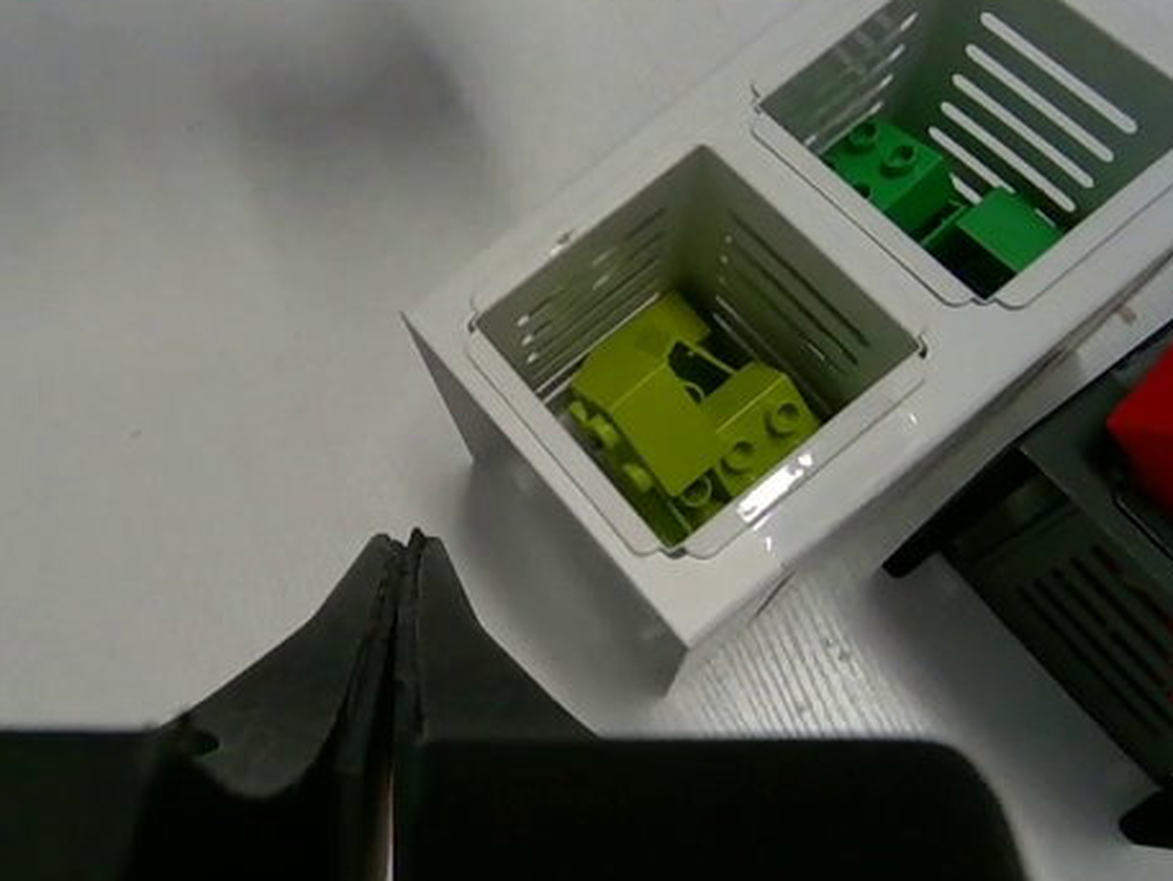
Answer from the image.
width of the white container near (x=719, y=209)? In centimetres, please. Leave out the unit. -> 10.5
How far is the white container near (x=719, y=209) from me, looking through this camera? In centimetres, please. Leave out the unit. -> 26.8
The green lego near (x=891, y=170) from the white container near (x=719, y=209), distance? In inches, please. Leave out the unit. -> 2.7
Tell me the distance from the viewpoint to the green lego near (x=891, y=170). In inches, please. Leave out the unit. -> 11.6
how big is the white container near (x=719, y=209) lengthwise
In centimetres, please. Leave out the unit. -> 18.3
